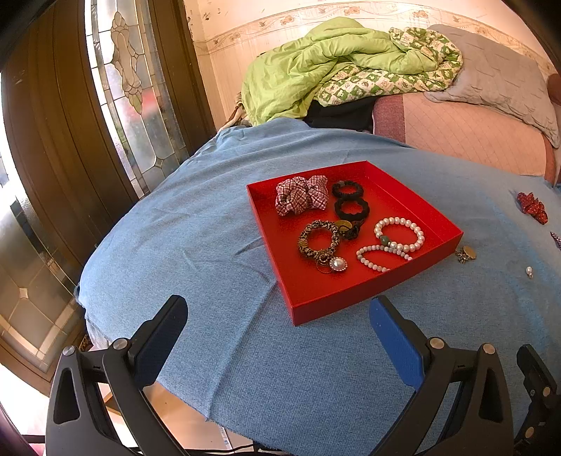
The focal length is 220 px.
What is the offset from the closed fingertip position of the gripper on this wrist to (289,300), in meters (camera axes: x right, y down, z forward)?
(0.009, 0.020, 0.042)

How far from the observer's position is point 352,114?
2.032 feet

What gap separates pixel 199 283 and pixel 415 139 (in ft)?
2.265

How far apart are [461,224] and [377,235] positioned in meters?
0.166

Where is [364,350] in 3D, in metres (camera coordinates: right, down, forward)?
(0.075, 0.102, 0.159)

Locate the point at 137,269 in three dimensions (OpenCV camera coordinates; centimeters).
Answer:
(-21.5, 5.4, 27.5)

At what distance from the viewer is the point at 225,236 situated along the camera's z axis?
306mm

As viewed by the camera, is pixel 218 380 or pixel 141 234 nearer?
pixel 218 380

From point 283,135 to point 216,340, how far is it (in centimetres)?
54.3

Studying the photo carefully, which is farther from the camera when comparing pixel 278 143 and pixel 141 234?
pixel 278 143

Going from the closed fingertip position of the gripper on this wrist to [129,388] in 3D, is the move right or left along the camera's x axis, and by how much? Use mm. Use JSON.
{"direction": "left", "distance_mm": 45}

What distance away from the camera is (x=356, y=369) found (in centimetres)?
14.7

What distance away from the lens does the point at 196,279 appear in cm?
24.9

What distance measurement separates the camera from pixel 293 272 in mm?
239

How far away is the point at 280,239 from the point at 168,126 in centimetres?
93.6

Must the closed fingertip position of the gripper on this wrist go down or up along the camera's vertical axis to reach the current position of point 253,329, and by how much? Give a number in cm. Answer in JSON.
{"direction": "down", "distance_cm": 5.6}

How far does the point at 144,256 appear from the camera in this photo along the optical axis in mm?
295

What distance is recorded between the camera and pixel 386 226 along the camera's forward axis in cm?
27.5

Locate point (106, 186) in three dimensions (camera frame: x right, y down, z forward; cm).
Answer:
(-67.8, -19.0, 62.8)

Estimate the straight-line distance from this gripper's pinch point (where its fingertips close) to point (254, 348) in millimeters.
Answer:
87

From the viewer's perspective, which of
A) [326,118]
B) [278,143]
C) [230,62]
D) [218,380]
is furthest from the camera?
[230,62]

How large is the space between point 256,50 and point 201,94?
38.0cm

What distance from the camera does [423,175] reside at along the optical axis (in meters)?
0.380

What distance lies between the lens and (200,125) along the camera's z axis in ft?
3.305

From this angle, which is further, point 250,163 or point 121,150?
point 121,150

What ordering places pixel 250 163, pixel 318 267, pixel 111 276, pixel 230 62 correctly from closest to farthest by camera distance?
pixel 318 267
pixel 111 276
pixel 250 163
pixel 230 62

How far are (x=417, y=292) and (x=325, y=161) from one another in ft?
1.174
